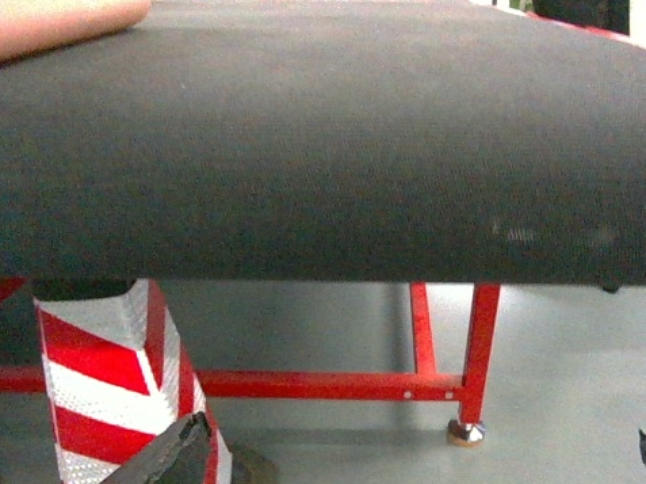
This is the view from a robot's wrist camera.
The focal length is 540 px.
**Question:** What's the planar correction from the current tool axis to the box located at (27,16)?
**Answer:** left by 19.8 centimetres, then up by 6.0 centimetres

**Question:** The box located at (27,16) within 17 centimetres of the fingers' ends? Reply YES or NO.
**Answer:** NO

